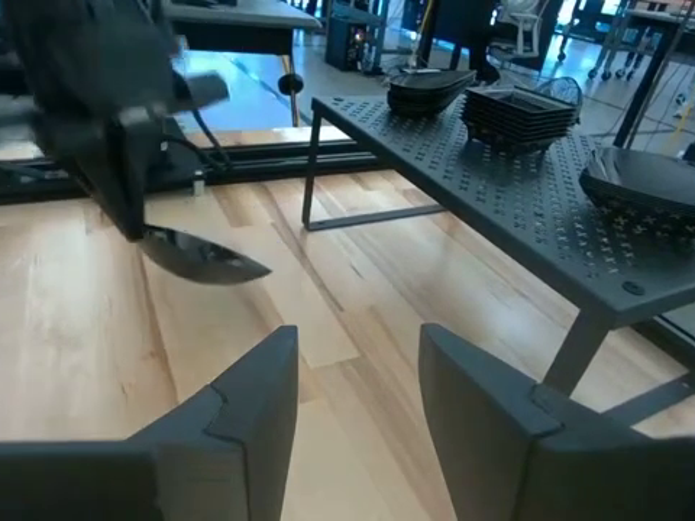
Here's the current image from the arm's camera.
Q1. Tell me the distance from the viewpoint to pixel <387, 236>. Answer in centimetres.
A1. 51.3 cm.

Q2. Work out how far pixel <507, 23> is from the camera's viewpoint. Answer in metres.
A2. 3.919 m.

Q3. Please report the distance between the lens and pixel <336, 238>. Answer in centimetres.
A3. 49.5 cm.

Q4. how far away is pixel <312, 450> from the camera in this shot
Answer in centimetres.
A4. 28.3 cm.

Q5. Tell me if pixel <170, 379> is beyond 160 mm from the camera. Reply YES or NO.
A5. YES.

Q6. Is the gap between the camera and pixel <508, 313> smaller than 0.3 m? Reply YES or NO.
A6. NO.

